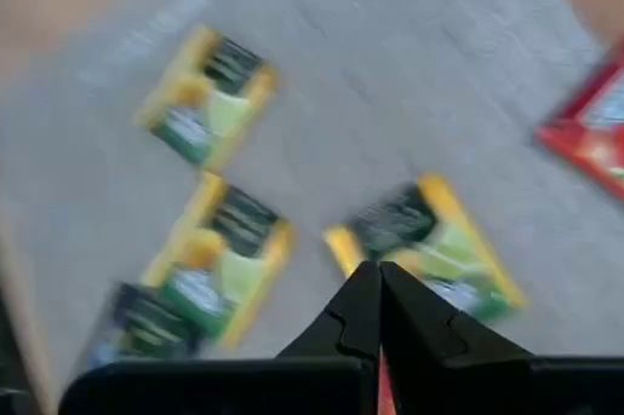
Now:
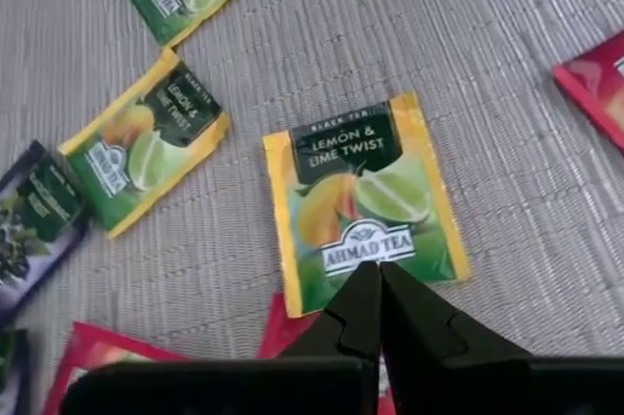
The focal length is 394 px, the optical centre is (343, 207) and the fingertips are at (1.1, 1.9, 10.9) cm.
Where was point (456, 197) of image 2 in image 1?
[495, 247]
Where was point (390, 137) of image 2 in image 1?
[425, 211]
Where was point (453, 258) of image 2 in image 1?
[504, 293]
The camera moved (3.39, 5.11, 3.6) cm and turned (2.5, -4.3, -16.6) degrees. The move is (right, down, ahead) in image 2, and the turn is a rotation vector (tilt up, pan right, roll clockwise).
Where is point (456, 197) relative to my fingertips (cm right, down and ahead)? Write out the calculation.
In image 1: (495, 247)
Lens distortion: small
Without the rotation = (495, 247) rotated by (-2.5, 4.3, 16.6) degrees = (510, 314)
Parallax in y = 314 - 197 = 117 px
Pixels from centre = 314 - 207 = 107 px
Depth = (focal length * move down - pixels from centre * move ahead) / parallax = (394 * 5.11 - 107 * 3.6) / 117 = (2013.34 - 385.2) / 117 = 1628.14 / 117 = 13.9 cm
Right of the camera = (x - centre x) * depth / focal length = (456 - 343) * 13.9 / 394 = 4.0 cm
Down from the camera = (y - centre y) * depth / focal length = (197 - 207) * 13.9 / 394 = -0.4 cm
Offset = (right, down, depth) - fingertips = (4.0, -0.4, 13.9) - (1.1, 1.9, 10.9) = (2.9, -2.3, 3.0) cm
Between the fingers? no
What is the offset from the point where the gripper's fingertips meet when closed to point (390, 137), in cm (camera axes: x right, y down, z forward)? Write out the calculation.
In image 1: (425, 211)
Lens distortion: small
Without the rotation = (425, 211) rotated by (-2.5, 4.3, 16.6) degrees = (449, 256)
Parallax in y = 256 - 137 = 119 px
Pixels from centre = 256 - 207 = 49 px
Depth = (focal length * move down - pixels from centre * move ahead) / parallax = (394 * 5.11 - 49 * 3.6) / 119 = (2013.34 - 176.4) / 119 = 1836.94 / 119 = 15.4 cm
Right of the camera = (x - centre x) * depth / focal length = (390 - 343) * 15.4 / 394 = 1.8 cm
Down from the camera = (y - centre y) * depth / focal length = (137 - 207) * 15.4 / 394 = -2.7 cm
Offset = (right, down, depth) - fingertips = (1.8, -2.7, 15.4) - (1.1, 1.9, 10.9) = (0.7, -4.6, 4.5) cm
Between the fingers? no
